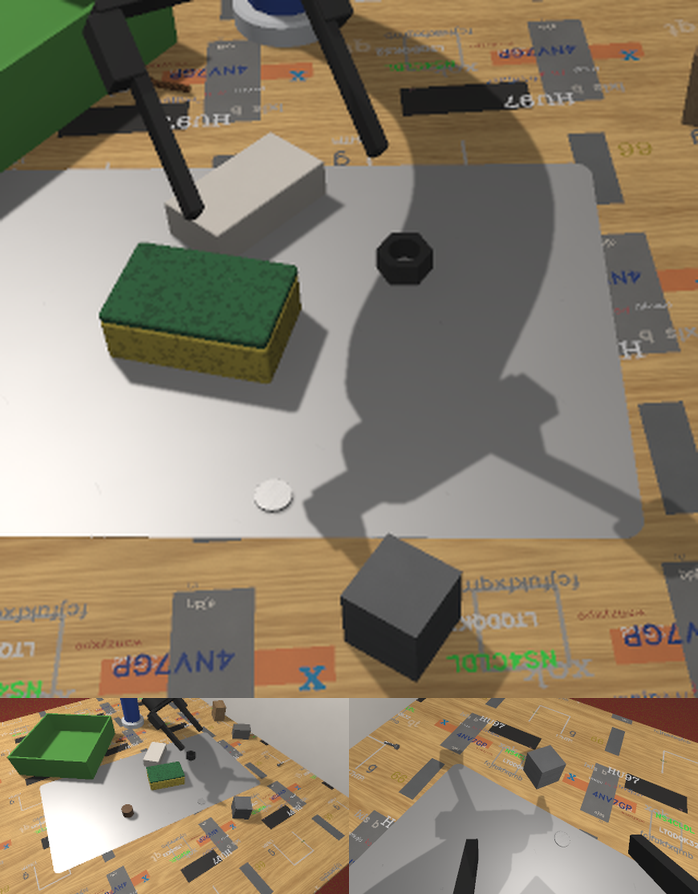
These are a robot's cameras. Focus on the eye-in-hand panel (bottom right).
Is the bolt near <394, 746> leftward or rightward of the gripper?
Left
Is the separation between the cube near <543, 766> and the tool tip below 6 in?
No
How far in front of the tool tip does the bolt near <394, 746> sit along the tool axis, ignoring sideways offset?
10.0 in
